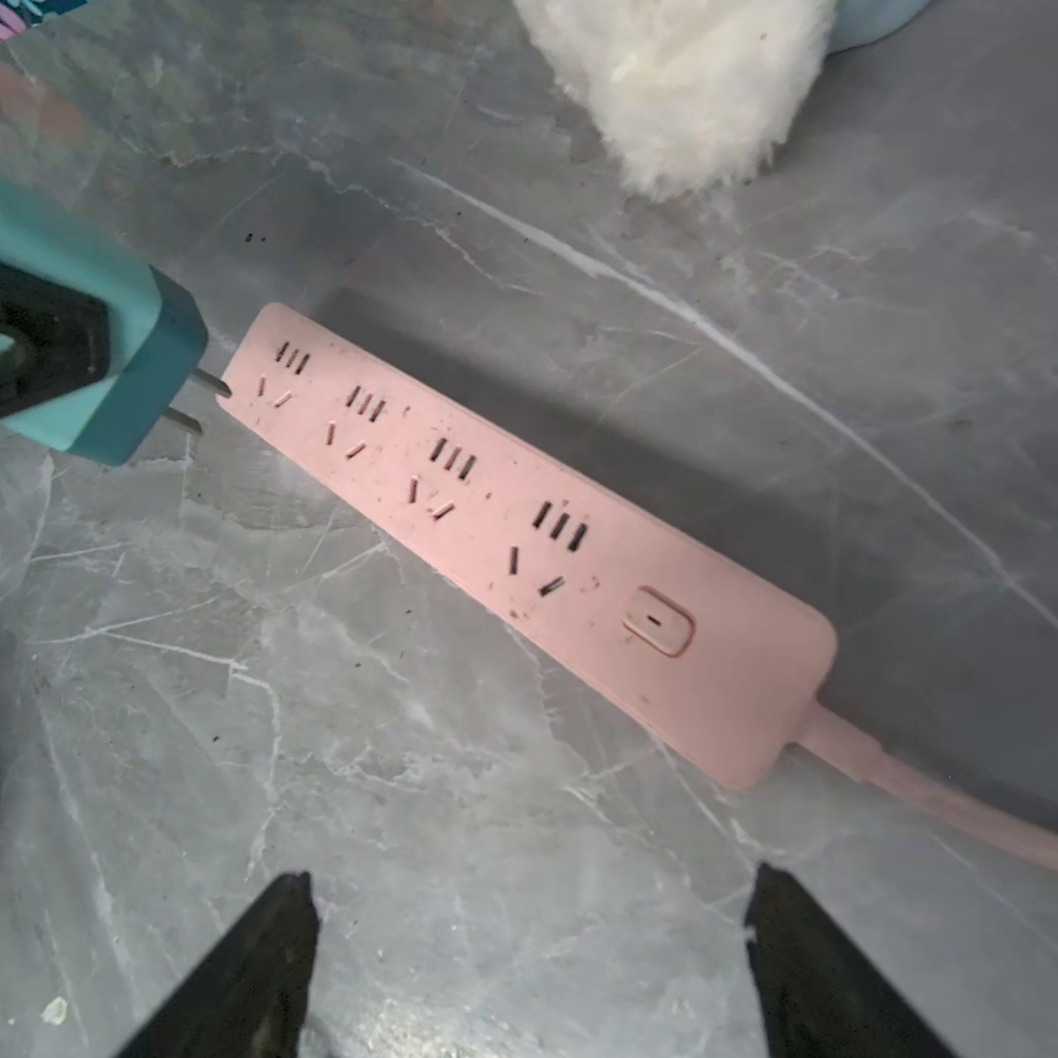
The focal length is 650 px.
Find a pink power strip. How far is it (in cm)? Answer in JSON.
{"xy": [519, 528], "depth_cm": 17.9}
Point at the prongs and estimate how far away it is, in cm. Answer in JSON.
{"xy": [215, 386], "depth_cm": 24.9}
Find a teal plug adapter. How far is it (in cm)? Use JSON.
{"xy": [136, 374], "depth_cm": 14.6}
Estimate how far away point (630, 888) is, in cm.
17.5
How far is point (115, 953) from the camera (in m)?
0.241
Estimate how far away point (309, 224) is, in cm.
29.5
